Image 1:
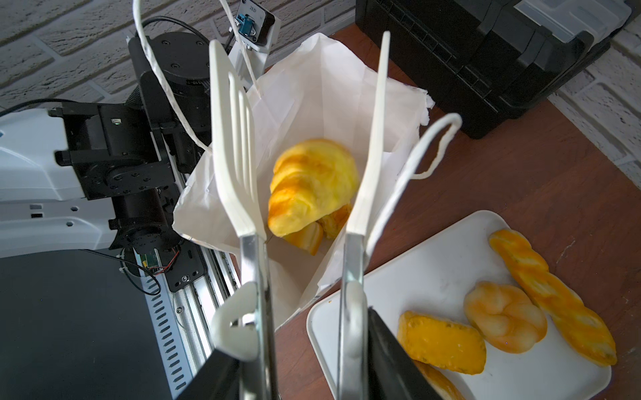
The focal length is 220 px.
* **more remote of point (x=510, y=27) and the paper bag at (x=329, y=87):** Point (x=510, y=27).
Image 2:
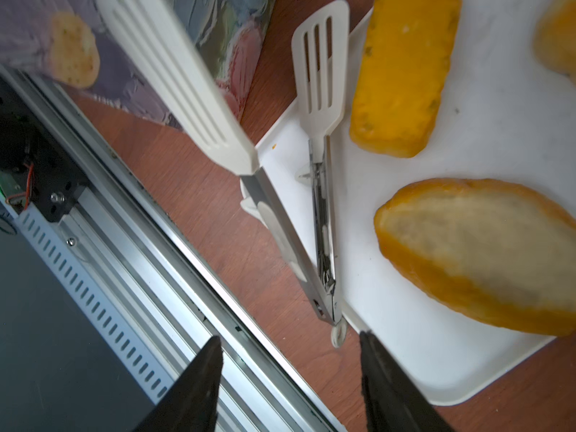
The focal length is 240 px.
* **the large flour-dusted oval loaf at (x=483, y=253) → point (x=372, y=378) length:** 4 inches.
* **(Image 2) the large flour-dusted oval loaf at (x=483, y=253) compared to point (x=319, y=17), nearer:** The large flour-dusted oval loaf at (x=483, y=253).
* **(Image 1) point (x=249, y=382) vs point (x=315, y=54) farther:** Point (x=315, y=54).
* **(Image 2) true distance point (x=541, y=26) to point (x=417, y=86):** 4 inches.
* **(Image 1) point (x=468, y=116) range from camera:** 16 inches.
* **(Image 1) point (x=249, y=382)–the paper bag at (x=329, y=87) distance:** 9 inches.
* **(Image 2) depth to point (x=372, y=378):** 3 inches.
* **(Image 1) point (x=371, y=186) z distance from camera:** 4 inches.
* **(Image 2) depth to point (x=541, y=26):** 6 inches.
